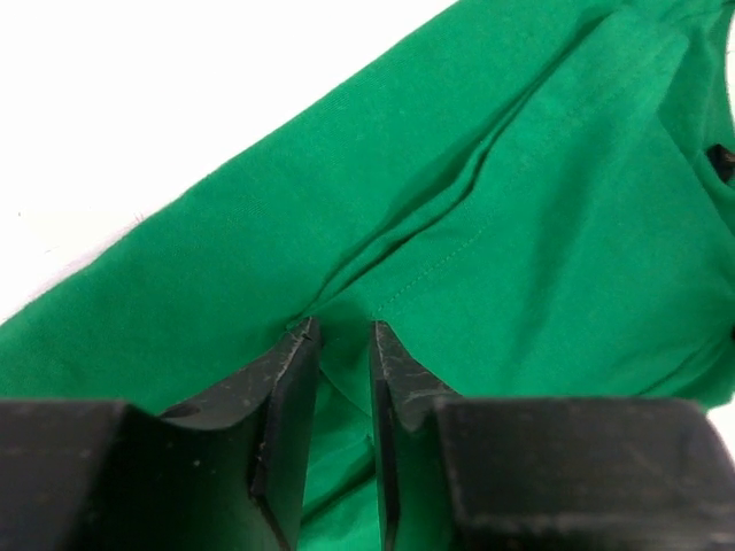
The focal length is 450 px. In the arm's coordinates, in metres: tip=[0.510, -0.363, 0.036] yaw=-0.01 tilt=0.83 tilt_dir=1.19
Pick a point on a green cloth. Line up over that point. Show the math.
Green cloth: pixel (507, 194)
Spot straight below the gripper: (334, 325)
Error right in the image ≈ 0.070 m
Error up in the image ≈ 0.047 m
Image right, in the arm's axes = (cos(yaw), sin(yaw)) = (cos(-0.01), sin(-0.01)) = (1.000, -0.010)
Image up, in the arm's axes = (-sin(yaw), cos(yaw)) = (0.010, 1.000)
Move = error right × image right + error up × image up = 0.070 × (1.000, -0.010) + 0.047 × (0.010, 1.000) = (0.070, 0.046) m
Goal = tip + move = (0.510, -0.363) + (0.070, 0.046) = (0.580, -0.317) m
Length of the move = √(0.070² + 0.046²) = 0.084 m
Lined up before moving (within 0.02 m)? 0.084 ≥ 0.02, so no
